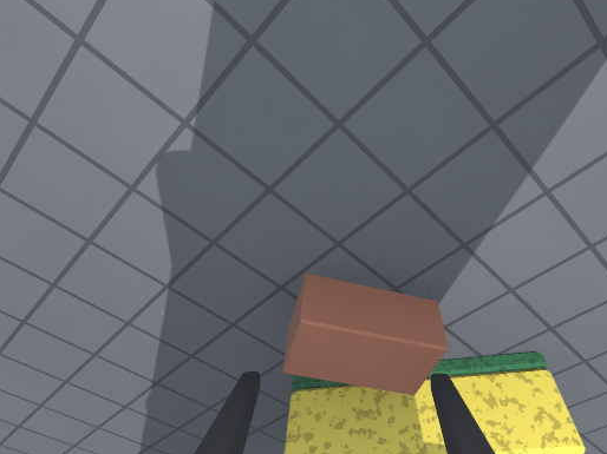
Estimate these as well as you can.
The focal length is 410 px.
How far past the fingertips, in the pointing direction, is point (121, 448)? Reply in plain English.
Answer: 0.05 m in the pointing direction.
Fingertips to the sponge at (405, 445): how far? Reply in plain English.
Answer: 0.03 m.
Point (121, 448) is on the left or the right of the end effector? Reply in plain English.
Answer: Left, as far as I can tell.
